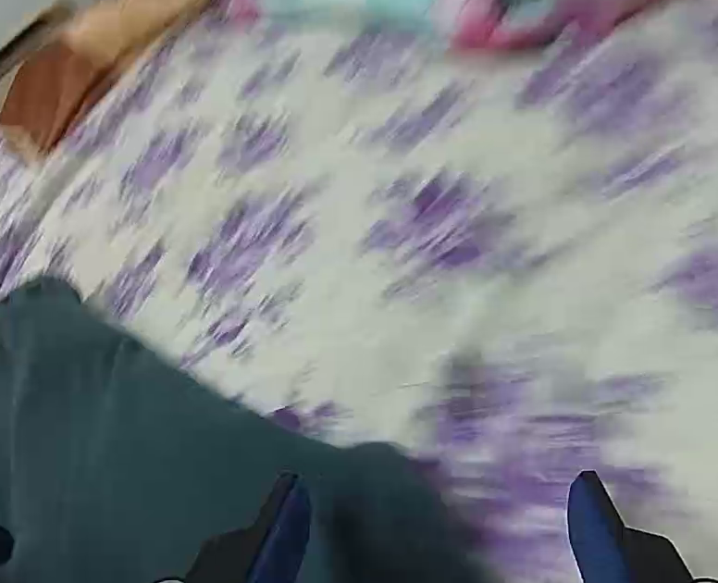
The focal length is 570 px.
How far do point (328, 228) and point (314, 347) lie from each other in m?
0.06

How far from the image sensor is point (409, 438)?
0.17m

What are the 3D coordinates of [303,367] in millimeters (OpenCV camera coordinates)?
(-18, 25, 188)

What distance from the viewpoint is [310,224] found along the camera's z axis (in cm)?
23.7

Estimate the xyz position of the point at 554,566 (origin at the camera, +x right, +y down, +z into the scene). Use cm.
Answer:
(4.8, 6.9, 12.5)

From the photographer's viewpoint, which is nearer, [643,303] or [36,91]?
[643,303]

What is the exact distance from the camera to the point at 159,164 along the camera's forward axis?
36.6 cm

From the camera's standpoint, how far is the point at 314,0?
1.259ft

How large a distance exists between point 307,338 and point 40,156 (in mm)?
509

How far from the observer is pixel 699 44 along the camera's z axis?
0.728ft

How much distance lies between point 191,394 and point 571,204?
151mm

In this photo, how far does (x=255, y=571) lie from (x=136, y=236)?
274mm

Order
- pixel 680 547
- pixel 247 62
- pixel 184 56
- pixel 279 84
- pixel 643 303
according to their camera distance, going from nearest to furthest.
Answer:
pixel 680 547 < pixel 643 303 < pixel 279 84 < pixel 247 62 < pixel 184 56

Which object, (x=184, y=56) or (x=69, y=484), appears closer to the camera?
(x=69, y=484)

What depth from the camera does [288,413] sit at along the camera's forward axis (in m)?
0.18

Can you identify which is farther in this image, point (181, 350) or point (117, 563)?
point (181, 350)

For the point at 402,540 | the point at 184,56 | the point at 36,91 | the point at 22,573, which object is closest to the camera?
the point at 402,540

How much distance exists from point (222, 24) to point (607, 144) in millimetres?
450

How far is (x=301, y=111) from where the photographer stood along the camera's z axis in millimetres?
321

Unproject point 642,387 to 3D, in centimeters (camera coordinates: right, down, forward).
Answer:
(7.9, 2.6, 14.4)

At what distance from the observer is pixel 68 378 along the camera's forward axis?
22.6cm

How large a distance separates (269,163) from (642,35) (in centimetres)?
19.9

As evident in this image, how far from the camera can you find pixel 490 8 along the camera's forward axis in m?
0.25
